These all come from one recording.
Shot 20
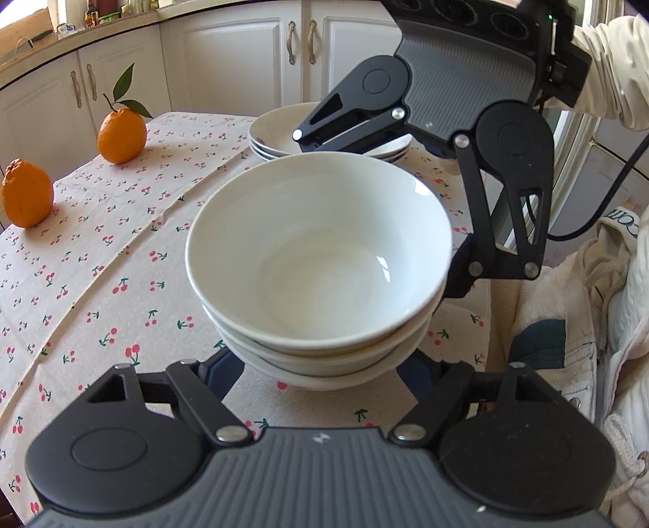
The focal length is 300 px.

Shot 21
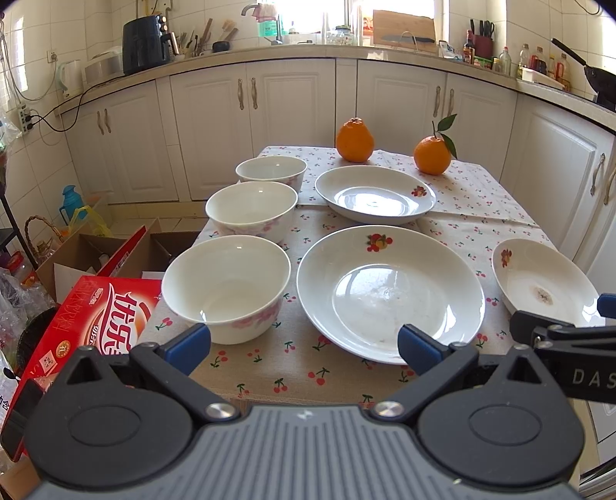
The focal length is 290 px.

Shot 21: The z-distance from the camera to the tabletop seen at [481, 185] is 51.6 centimeters.
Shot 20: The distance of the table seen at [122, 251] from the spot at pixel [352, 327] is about 21.4 centimeters.
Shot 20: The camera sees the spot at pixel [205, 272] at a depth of 11.5 centimeters.
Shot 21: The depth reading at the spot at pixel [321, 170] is 53.6 centimeters.
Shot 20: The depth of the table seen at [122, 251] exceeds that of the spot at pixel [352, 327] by 9.1 centimeters.
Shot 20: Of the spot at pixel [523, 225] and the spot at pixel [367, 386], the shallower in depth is the spot at pixel [523, 225].
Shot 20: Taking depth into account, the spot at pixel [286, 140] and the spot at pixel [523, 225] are 30.3 centimeters apart.
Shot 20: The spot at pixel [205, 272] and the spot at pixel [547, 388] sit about 13.0 centimeters from each other.
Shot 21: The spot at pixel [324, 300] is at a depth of 26.3 centimeters.
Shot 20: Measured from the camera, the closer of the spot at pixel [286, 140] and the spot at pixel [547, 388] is the spot at pixel [547, 388].
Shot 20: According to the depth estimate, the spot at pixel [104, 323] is 18.1 centimeters from the camera.
